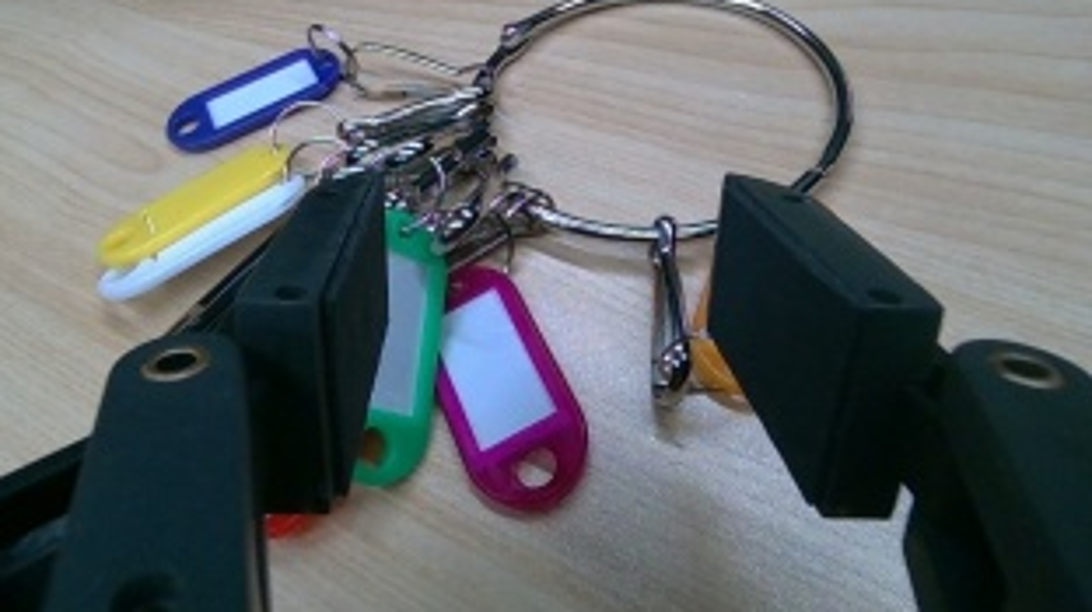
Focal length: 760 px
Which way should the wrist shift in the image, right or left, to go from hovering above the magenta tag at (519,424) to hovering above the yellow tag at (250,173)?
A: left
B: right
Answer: A: left
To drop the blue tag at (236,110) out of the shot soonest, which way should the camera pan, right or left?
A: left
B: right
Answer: B: right
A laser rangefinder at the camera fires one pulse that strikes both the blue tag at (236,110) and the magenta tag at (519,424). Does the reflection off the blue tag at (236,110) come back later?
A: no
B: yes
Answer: B: yes
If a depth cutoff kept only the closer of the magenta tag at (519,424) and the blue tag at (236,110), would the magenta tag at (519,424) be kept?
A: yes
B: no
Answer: A: yes
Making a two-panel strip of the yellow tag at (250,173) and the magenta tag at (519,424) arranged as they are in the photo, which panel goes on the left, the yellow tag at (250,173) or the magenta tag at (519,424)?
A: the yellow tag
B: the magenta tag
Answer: A: the yellow tag
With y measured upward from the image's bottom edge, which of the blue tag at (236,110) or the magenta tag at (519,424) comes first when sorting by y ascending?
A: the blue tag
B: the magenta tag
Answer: B: the magenta tag
